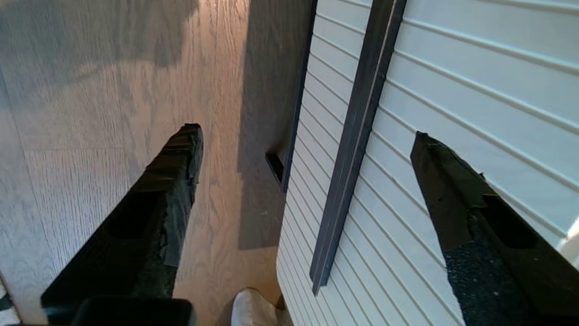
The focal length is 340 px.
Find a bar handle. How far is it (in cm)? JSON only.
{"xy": [360, 125], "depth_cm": 27.8}
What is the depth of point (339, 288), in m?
0.35
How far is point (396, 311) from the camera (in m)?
0.26
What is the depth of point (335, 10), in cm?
33.6
